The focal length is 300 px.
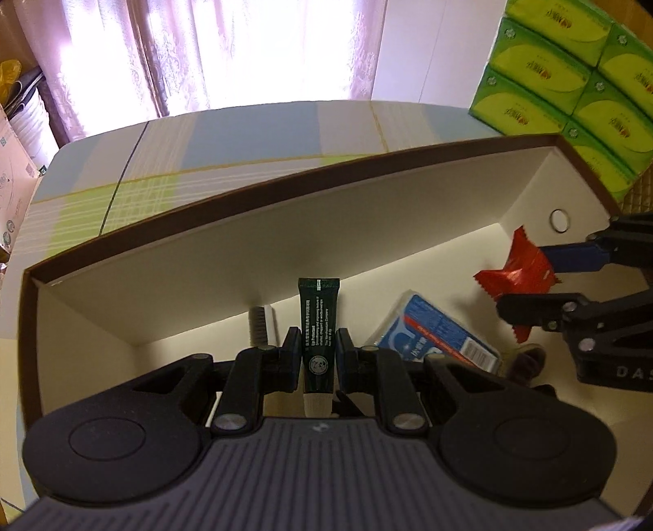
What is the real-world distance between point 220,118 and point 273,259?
24.7cm

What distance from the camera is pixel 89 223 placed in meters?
0.234

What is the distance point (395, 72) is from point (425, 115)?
2.369 ft

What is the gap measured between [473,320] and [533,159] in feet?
0.425

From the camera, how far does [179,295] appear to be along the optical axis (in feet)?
0.493

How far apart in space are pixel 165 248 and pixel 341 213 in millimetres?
83

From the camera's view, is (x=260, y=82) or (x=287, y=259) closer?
(x=287, y=259)

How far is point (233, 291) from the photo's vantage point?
0.563 ft

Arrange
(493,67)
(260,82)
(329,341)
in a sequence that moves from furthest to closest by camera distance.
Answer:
1. (260,82)
2. (493,67)
3. (329,341)

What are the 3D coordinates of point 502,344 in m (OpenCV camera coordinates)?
(0.138, 0.059, 0.198)

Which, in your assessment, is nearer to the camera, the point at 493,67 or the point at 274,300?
the point at 274,300

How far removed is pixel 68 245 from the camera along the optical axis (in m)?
0.221

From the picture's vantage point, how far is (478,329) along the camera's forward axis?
0.672 ft

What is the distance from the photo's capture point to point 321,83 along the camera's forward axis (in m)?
1.071

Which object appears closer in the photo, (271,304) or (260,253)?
(260,253)

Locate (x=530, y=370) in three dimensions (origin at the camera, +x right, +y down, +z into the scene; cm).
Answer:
(13.5, 6.7, 15.4)

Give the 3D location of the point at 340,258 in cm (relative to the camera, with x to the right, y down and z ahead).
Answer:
(1.3, -0.5, 19.0)

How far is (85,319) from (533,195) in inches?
12.78

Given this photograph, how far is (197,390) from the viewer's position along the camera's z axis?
0.251 feet

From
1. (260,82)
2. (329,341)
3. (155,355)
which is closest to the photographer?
(329,341)

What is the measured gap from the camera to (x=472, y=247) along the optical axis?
0.241 metres

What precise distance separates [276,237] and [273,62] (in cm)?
114.7

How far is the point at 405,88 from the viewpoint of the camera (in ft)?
2.785
